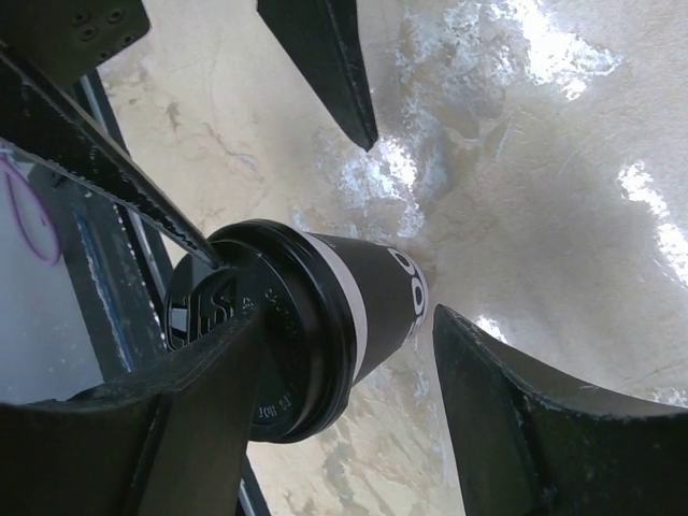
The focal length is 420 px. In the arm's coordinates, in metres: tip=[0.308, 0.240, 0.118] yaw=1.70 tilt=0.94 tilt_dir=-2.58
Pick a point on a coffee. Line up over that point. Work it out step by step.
Coffee: at (372, 302)
Where the gripper would land: (348, 315)
Gap right in the picture ≈ -0.004 m
Gap up in the picture ≈ 0.002 m
Picture right, in the arm's axes = (cos(yaw), sin(yaw)) = (cos(1.70), sin(1.70)) = (-0.129, 0.992)
Picture up, in the arm's axes = (-sin(yaw), cos(yaw)) = (-0.992, -0.129)
Move = gap right × picture right + gap up × picture up = -0.004 × (-0.129, 0.992) + 0.002 × (-0.992, -0.129) = (-0.001, -0.004) m
New position = tip + move = (0.308, 0.240) + (-0.001, -0.004) = (0.307, 0.236) m
Length of the move = √((-0.001)² + (-0.004)²) = 0.004 m
Lined up before the move (within 0.02 m)? 0.004 < 0.02, so yes
